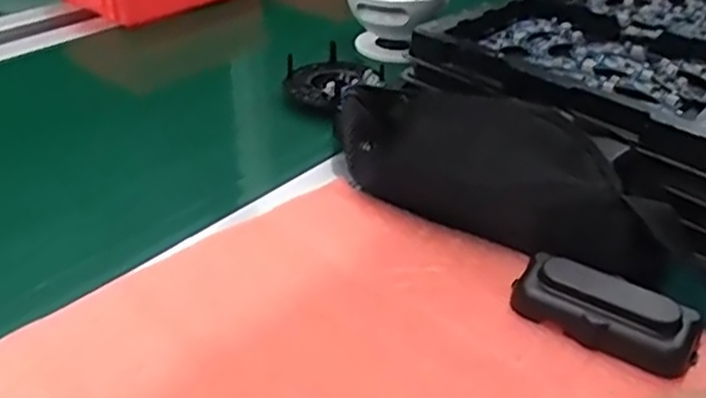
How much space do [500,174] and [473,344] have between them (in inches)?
5.00

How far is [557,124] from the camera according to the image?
49.9 centimetres

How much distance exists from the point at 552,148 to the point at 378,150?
135 millimetres

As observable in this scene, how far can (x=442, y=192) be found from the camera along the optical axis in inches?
20.07

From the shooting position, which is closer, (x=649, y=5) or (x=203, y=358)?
(x=203, y=358)

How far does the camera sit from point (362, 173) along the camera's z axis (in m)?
0.55

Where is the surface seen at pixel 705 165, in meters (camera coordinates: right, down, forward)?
(0.244, -0.023, 0.483)

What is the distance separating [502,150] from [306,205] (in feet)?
0.51

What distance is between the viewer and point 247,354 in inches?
15.84

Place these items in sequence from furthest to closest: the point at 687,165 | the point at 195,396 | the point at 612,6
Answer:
the point at 612,6 > the point at 687,165 > the point at 195,396

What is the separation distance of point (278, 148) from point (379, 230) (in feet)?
2.26

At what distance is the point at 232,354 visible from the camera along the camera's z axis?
1.316 ft

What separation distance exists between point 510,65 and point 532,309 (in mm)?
222

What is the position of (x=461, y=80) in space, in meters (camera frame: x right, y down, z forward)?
(0.092, -0.101, 0.593)

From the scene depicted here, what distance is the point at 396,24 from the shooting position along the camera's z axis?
750 millimetres

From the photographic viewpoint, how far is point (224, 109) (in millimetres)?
1176

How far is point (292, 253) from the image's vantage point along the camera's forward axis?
19.27 inches

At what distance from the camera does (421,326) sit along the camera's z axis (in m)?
0.43

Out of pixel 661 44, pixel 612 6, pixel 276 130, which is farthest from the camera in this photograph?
pixel 276 130

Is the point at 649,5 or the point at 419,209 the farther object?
the point at 649,5

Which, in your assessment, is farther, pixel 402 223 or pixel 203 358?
pixel 402 223

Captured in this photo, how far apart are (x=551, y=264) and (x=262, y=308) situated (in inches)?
7.18

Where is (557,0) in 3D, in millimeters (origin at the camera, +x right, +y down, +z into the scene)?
(203, -197, 690)
